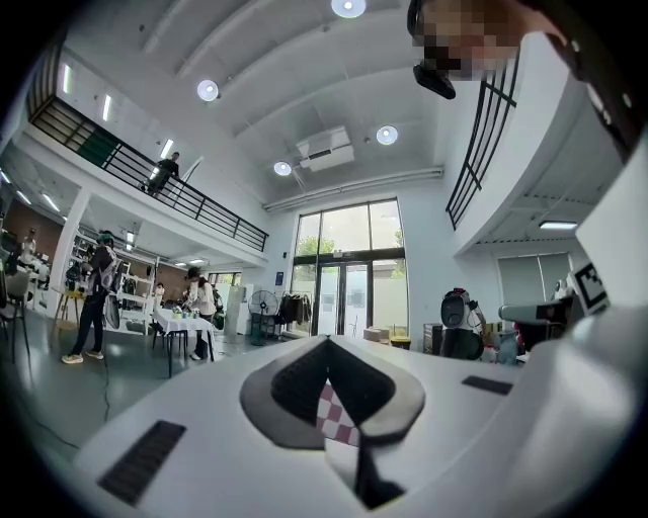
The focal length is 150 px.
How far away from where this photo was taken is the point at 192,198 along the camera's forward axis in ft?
10.845

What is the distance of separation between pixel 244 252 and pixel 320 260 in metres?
2.492

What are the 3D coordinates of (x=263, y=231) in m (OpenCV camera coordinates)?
(-2.380, -1.129, 5.747)

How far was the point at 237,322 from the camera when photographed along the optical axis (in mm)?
4650

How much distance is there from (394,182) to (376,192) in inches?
25.37

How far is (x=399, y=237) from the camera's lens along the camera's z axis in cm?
409.3

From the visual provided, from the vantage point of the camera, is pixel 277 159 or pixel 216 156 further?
pixel 277 159

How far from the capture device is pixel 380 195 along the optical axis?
4.496 metres

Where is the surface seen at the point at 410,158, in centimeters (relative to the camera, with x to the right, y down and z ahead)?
(289.6, -339.3, 413.1)

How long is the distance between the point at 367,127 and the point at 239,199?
4.765 m

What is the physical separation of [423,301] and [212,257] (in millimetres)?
7046

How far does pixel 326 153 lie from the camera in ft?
11.070

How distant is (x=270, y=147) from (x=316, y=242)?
147.76 inches

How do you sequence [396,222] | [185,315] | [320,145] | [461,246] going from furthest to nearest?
[396,222] → [320,145] → [461,246] → [185,315]

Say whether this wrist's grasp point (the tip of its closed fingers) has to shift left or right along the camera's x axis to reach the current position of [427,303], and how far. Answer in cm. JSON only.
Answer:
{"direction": "right", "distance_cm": 244.7}

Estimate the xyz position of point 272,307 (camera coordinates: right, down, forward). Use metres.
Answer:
(-1.543, 1.443, 4.372)

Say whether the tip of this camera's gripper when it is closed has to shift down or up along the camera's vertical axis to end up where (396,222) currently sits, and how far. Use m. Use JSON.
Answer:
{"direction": "up", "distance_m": 1.187}

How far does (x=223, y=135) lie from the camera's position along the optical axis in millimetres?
3709

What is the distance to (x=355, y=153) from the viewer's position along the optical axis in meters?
4.394

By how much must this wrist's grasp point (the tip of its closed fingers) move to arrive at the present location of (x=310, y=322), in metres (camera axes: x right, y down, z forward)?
(-0.407, 1.804, 4.186)

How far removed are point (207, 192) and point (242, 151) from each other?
2173 mm

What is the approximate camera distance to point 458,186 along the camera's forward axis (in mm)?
2690

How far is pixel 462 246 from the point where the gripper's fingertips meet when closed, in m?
4.009

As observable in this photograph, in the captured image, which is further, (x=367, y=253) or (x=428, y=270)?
(x=367, y=253)

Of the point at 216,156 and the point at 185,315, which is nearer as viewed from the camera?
the point at 185,315

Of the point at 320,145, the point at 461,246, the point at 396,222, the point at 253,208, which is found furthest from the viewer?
the point at 253,208

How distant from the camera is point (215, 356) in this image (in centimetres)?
217.6
